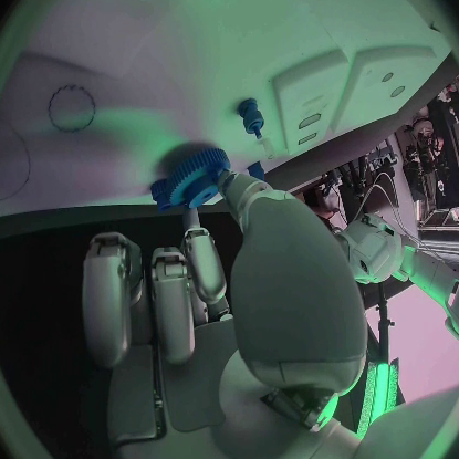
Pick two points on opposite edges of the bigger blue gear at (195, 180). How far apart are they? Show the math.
True size ≈ 6.0 cm
Edge pixels: (168, 199), (228, 159)
Apparent size = sqrt((228 - 168)^2 + (199 - 159)^2) = 72 px
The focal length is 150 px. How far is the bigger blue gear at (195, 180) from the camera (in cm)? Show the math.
Distance from the camera = focal length * true size / apparent size = 150 * 6.0 / 72 = 12.5 cm
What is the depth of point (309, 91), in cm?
7.6
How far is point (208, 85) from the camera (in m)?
0.064
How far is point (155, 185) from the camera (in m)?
0.127
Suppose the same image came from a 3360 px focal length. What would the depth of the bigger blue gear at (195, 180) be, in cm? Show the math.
Distance from the camera = focal length * true size / apparent size = 3360 * 6.0 / 72 = 280.0 cm
